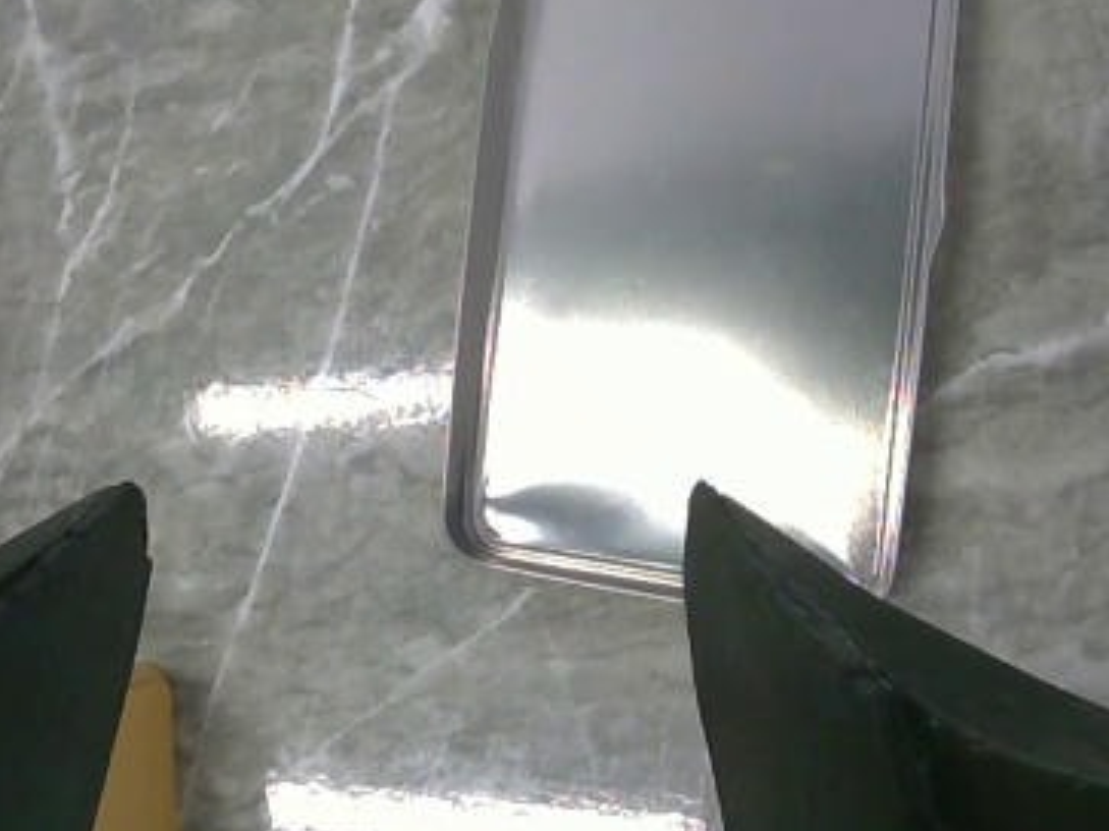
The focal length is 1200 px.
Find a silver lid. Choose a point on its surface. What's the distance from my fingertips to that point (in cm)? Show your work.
Where the fingertips would meet: at (407, 518), depth ≈ 14.9 cm
Silver lid: at (719, 209), depth ≈ 31.5 cm
Forward = object depth - fingertip depth = 31.5 - 14.9 = 16.6 cm
Right of the fingertips ≈ 7.6 cm
Down from the fingertips ≈ -6.0 cm
Straight-line distance = √(forward² + right² + down²) = √(16.6² + 7.6² + (-6.0)²) = 19.2 cm
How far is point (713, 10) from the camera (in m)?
0.32
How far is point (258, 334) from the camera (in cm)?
37.3
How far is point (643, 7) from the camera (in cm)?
32.8
